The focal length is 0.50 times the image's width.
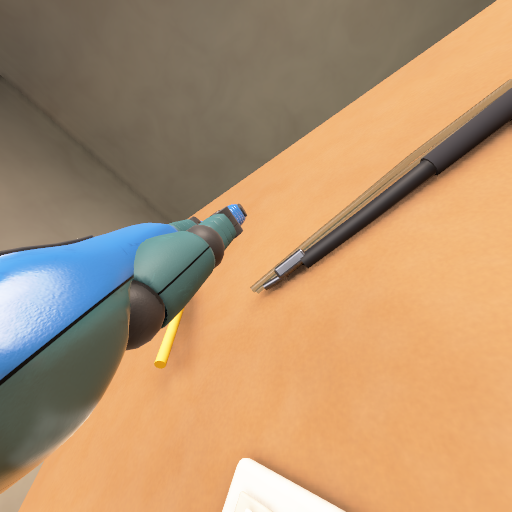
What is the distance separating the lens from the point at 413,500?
0.543 feet

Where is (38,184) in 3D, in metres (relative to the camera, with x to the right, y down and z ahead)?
(-1.774, -0.583, 2.171)

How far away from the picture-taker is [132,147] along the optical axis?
2.671 m

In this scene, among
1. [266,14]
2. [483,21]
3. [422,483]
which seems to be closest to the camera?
[422,483]

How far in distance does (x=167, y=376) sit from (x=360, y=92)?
2616mm

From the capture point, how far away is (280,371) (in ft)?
0.934

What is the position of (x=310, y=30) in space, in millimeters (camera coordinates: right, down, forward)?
(408, -1689, 1993)

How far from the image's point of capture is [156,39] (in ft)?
6.830

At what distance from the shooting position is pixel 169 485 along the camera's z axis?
11.10 inches

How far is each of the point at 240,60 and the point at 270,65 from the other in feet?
0.802

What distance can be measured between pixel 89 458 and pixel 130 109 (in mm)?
2767

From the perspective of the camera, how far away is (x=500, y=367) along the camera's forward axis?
0.587 ft

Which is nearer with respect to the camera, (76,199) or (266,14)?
(266,14)

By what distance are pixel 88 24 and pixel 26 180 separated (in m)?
1.296

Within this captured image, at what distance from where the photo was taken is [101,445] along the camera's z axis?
1.310 ft

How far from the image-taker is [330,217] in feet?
1.311

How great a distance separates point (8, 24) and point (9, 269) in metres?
3.293

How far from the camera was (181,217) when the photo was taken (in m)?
3.216

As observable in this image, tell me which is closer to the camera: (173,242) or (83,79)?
(173,242)

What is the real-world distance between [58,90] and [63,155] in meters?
0.548

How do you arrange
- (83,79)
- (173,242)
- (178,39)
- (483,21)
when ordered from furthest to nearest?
(83,79), (178,39), (483,21), (173,242)

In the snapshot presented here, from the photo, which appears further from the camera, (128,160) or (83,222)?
(128,160)

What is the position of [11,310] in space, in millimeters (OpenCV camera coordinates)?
(-46, 10, 50)
